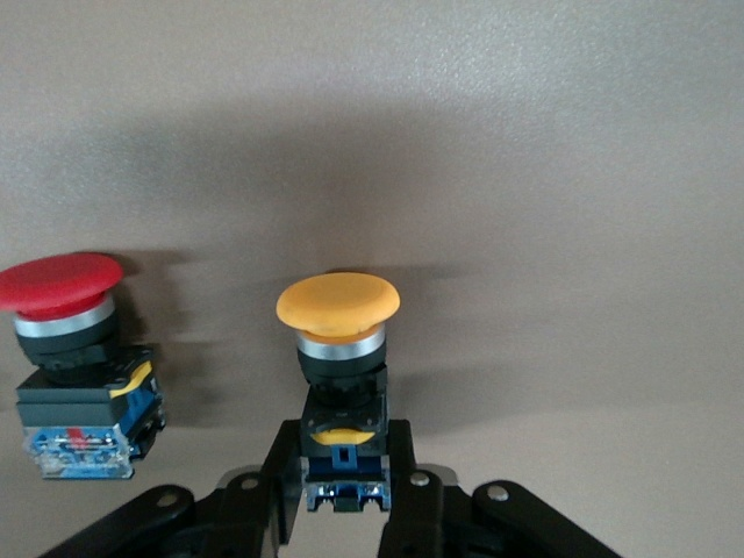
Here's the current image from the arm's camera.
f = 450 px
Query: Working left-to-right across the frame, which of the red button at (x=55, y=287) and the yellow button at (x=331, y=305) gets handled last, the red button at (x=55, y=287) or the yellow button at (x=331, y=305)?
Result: The yellow button
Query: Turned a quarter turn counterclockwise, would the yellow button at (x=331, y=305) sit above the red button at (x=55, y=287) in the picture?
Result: Yes
